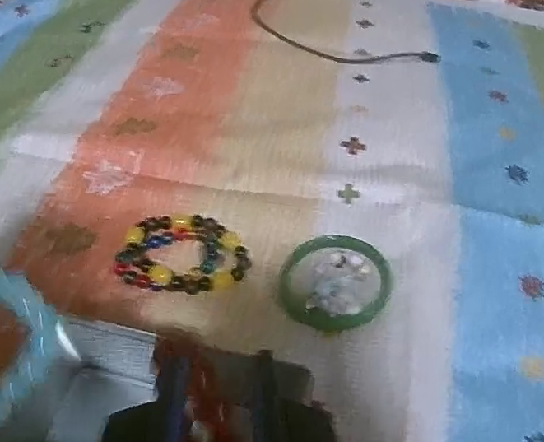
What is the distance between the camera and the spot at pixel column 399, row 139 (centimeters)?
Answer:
The spot at pixel column 399, row 139 has a depth from the camera of 41.9 centimeters.
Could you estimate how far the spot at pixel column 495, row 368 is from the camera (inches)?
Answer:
The estimated depth of the spot at pixel column 495, row 368 from the camera is 11.1 inches.
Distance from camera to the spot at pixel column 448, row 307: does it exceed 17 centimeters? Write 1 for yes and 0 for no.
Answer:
1
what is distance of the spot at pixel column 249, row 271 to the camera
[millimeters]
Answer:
From the lens, the spot at pixel column 249, row 271 is about 334 millimeters away.
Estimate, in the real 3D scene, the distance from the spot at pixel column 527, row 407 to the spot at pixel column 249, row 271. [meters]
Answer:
The distance of the spot at pixel column 527, row 407 from the spot at pixel column 249, row 271 is about 0.200 meters.
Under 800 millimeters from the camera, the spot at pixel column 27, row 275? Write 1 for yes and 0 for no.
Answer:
1
